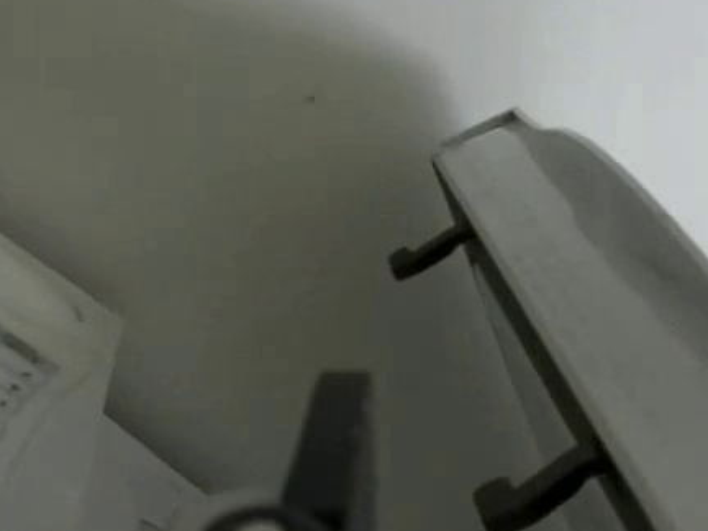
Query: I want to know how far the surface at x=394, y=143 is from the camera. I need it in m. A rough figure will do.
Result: 0.45 meters
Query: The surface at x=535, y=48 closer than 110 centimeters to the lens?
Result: yes
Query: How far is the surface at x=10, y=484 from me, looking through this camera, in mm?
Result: 334 millimeters
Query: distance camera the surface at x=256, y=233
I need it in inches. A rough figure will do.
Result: 18 inches
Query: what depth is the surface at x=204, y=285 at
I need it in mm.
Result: 464 millimeters
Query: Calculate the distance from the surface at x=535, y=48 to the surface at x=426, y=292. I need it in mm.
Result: 103 millimeters
